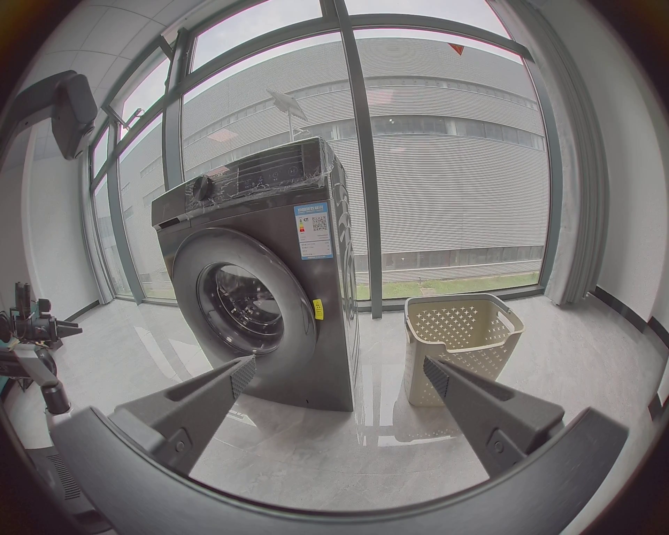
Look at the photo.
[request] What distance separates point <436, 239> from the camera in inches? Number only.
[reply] 39.4
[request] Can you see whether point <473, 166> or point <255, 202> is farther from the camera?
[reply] point <473, 166>
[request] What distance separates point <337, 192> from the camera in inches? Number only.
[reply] 15.2
